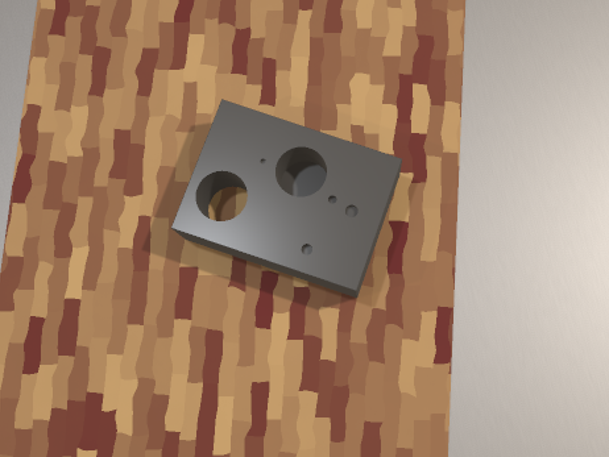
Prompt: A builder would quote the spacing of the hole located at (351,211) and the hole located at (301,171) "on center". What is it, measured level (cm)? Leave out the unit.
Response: 5

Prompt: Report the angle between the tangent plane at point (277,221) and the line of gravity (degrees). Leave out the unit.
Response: 90

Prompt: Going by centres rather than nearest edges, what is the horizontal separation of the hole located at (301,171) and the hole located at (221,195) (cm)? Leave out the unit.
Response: 7

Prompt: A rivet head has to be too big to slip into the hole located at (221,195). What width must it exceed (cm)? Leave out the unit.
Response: 4

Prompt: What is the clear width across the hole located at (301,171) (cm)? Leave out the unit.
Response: 4

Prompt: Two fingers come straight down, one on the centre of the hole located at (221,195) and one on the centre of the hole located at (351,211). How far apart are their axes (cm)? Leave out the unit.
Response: 11

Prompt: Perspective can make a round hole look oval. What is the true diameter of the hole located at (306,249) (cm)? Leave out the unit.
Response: 1

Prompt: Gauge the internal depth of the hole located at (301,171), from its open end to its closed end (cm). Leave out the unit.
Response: 4

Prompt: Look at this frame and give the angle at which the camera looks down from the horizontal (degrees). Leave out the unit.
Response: 78

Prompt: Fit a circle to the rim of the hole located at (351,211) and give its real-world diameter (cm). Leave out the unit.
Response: 1

